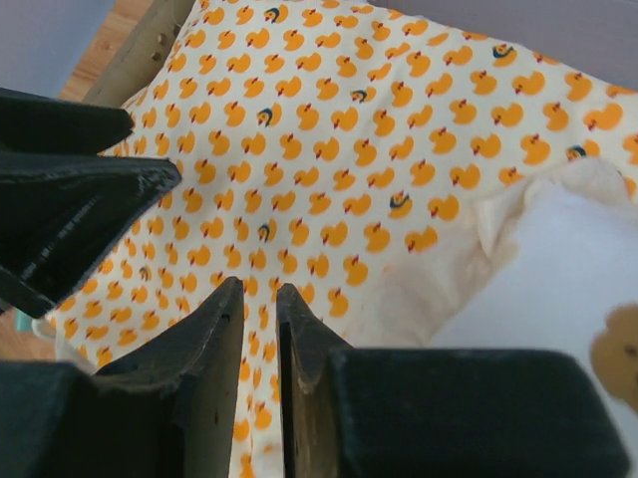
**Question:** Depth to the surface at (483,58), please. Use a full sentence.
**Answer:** The surface at (483,58) appears at a camera distance of 262 mm.

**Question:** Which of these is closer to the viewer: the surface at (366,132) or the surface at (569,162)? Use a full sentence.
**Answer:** Between the surface at (366,132) and the surface at (569,162), the lens is nearest to the surface at (569,162).

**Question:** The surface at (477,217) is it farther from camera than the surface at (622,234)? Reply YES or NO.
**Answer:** YES

